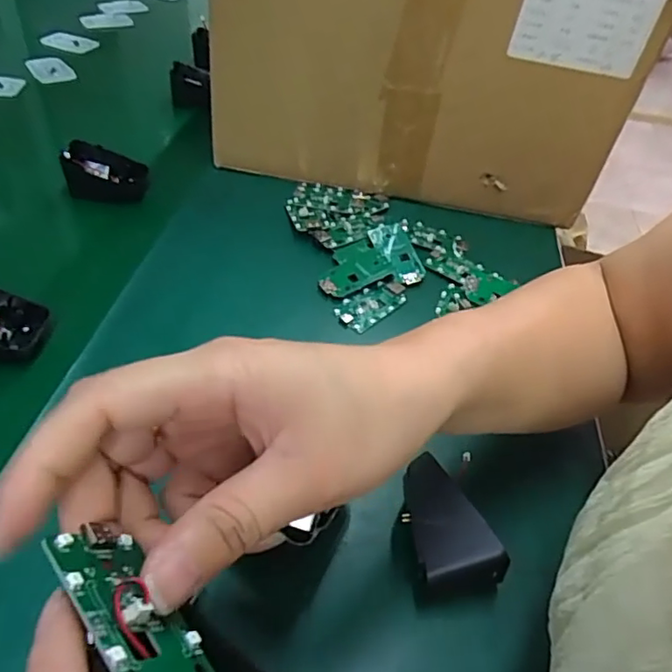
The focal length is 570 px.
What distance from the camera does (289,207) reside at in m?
0.52

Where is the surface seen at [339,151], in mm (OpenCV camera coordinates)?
(4, -171, 533)

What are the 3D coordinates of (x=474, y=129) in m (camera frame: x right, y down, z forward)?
(0.119, -0.178, 0.495)

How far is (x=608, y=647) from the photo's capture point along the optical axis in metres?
0.17

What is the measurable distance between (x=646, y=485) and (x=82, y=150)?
0.51 meters

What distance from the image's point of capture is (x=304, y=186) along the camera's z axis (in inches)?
21.51

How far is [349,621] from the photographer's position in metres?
0.29

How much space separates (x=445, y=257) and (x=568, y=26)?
0.20 metres

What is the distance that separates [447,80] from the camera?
471 mm

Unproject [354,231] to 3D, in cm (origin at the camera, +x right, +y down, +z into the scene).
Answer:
(1.6, -9.0, 49.5)

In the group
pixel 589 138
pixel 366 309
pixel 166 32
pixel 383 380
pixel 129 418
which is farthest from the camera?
pixel 166 32

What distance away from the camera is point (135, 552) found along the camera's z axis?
0.549 ft

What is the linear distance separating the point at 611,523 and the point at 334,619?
154 mm

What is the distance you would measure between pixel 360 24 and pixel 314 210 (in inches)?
5.95

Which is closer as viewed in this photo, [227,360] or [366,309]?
[227,360]

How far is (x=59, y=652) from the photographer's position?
12.9cm

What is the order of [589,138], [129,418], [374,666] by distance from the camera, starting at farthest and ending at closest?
[589,138]
[374,666]
[129,418]

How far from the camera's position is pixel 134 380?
0.16 metres

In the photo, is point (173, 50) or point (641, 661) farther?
point (173, 50)

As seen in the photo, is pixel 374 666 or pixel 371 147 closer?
pixel 374 666

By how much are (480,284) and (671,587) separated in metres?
0.32

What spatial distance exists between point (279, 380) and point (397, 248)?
1.095 feet

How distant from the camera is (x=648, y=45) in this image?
438 millimetres
